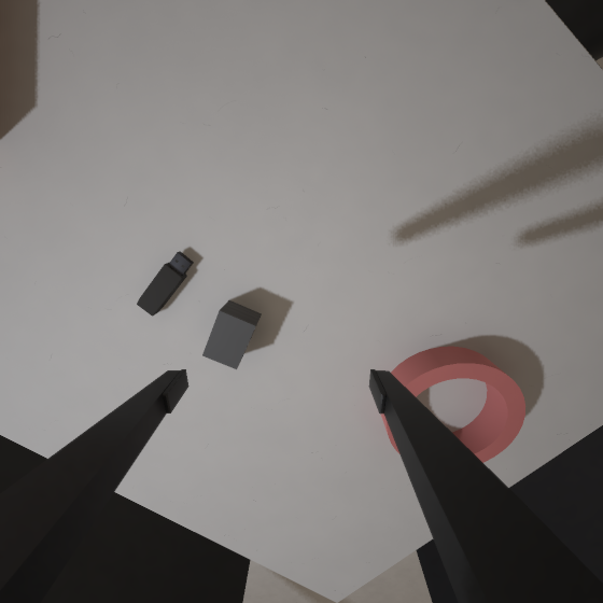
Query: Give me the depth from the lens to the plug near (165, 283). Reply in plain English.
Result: About 7.3 inches.
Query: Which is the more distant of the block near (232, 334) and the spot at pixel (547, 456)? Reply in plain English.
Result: The spot at pixel (547, 456), I'd say.
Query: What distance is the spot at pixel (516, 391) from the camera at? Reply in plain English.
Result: The depth is 7.3 inches.
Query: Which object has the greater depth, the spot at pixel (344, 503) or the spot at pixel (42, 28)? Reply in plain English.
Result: The spot at pixel (344, 503) is the more distant one.
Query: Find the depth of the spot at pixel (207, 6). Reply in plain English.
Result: Approximately 5.6 inches.
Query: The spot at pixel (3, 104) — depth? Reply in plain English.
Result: 6.4 inches or so.
